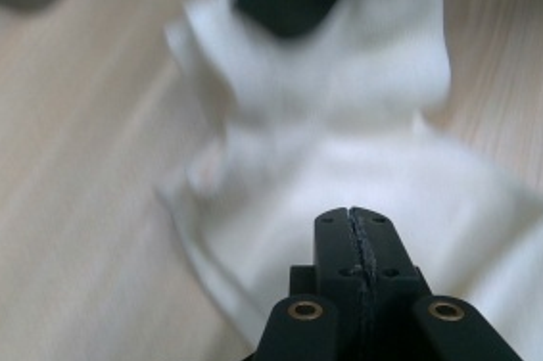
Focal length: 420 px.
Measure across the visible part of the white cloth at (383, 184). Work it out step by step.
Real size ≈ 12.1 cm
Edges: (164, 184), (520, 184)
Size in pixels = 520 − 164 = 356 px
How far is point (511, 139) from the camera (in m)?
0.15
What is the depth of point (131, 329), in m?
0.12
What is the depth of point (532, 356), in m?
0.10
